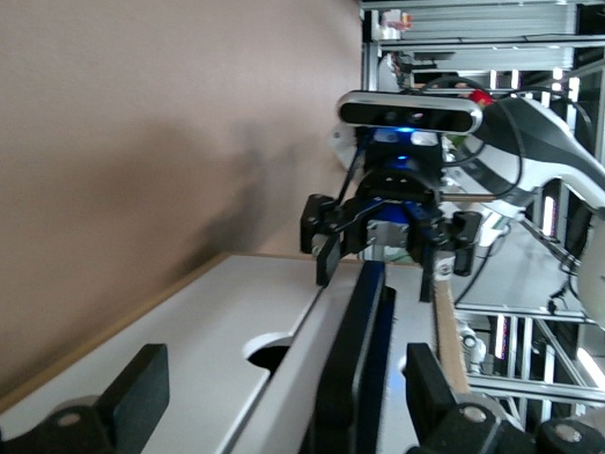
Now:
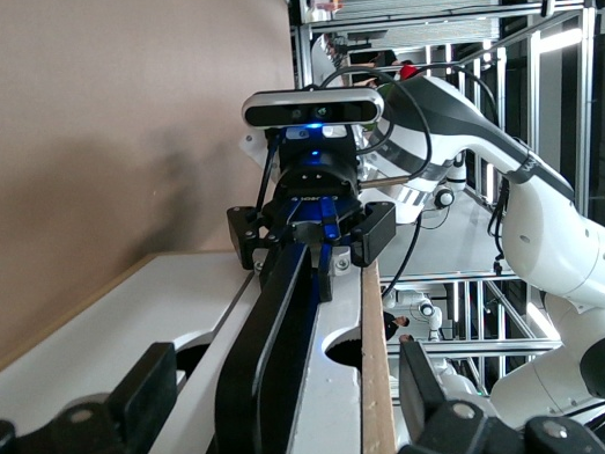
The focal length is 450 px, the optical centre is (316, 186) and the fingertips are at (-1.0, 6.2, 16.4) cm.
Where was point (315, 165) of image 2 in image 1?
[401, 168]
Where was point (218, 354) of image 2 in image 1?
[299, 357]
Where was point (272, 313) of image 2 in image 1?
[363, 315]
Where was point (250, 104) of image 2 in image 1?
[346, 101]
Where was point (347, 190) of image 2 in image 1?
[430, 199]
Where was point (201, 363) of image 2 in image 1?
[284, 364]
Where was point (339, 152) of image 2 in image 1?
[426, 160]
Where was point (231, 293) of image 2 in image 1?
[306, 298]
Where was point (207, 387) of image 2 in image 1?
[292, 389]
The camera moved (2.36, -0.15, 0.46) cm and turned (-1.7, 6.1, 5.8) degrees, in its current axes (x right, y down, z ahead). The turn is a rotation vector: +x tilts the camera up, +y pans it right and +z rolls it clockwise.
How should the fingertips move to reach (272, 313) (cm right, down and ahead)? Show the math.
In image 1: (363, 315)
Lens distortion: small
With the camera's turn undone = (363, 315) rotated by (1.7, -6.1, -5.8) degrees = (327, 297)
Parallax in x = 327 - 272 = 55 px
Pixels from centre = 327 - 316 = 11 px
Depth = (focal length * move right - pixels from centre * move ahead) / parallax = (450 * 2.36 - 11 * 0.46) / 55 = (1062 - 5.06) / 55 = 1056.94 / 55 = 19.2 cm
Right of the camera = (x - centre x) * depth / focal length = (272 - 316) * 19.2 / 450 = -1.9 cm
Down from the camera = (y - centre y) * depth / focal length = (313 - 186) * 19.2 / 450 = 5.4 cm
Offset = (right, down, depth) - fingertips = (-1.9, 5.4, 19.2) - (-1.0, 6.2, 16.4) = (-0.9, -0.8, 2.8) cm
Between the fingers? no
